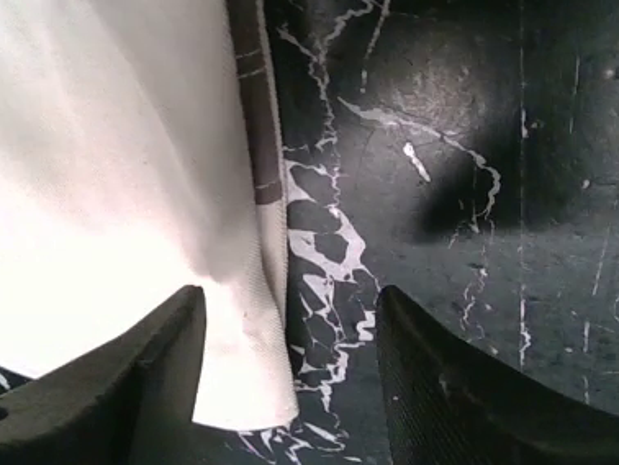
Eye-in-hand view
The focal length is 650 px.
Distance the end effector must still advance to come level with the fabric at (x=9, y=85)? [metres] 0.030 m
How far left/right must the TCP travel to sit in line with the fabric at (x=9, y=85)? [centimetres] 6.2 cm left
